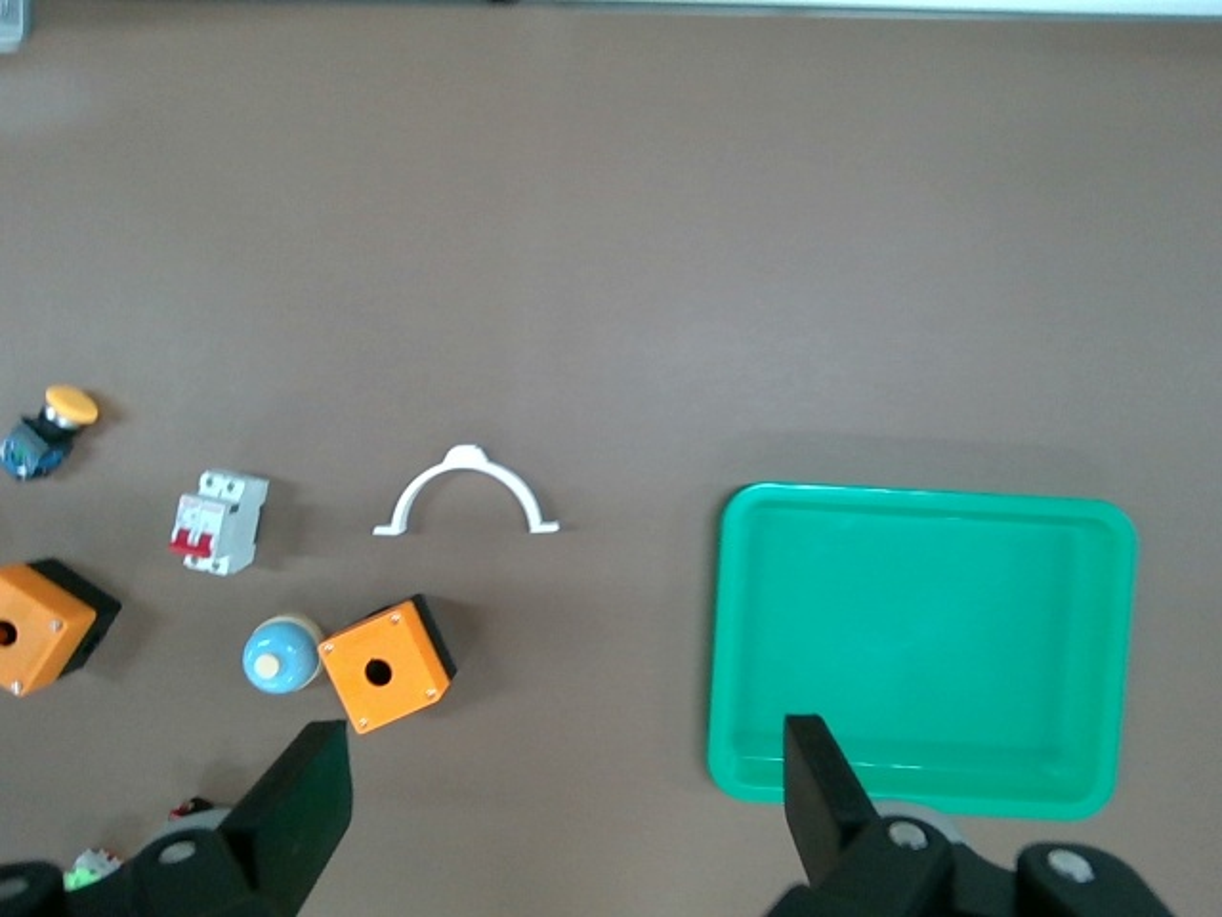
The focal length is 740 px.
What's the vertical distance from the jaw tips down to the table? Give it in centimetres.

45.8

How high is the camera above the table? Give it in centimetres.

61.8

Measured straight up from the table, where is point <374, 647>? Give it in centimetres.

6.3

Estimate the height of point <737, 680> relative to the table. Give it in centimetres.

2.2

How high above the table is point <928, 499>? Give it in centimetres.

2.2

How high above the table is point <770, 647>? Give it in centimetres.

0.0

